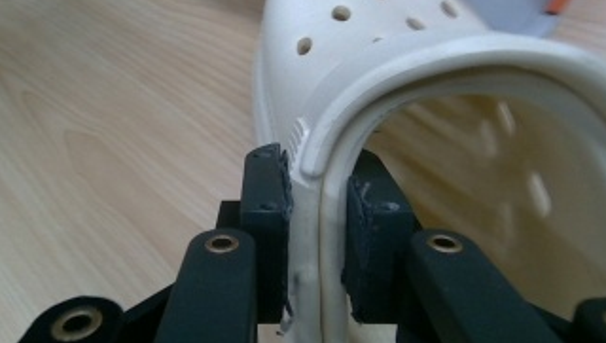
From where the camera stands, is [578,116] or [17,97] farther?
[17,97]

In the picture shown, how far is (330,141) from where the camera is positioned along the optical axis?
85 mm

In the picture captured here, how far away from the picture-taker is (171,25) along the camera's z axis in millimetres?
273

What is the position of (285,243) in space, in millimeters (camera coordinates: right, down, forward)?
(-4, 14, 79)

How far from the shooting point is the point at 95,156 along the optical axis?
0.236 meters

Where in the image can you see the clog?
(368,35)

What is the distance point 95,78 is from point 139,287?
0.148 meters

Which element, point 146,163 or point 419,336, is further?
point 146,163

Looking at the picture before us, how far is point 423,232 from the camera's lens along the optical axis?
3.03 inches

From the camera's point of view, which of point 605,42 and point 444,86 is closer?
point 444,86

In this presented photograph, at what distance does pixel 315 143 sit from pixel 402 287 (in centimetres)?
3.2

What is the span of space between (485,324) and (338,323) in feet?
0.134

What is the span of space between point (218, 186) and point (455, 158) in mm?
114

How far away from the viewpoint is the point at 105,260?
8.12 inches

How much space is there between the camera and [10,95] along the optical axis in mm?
273

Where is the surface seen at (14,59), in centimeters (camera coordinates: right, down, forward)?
(-21.5, -8.3, 28.8)

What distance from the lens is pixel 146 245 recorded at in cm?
20.6

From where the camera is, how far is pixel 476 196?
6.74 inches
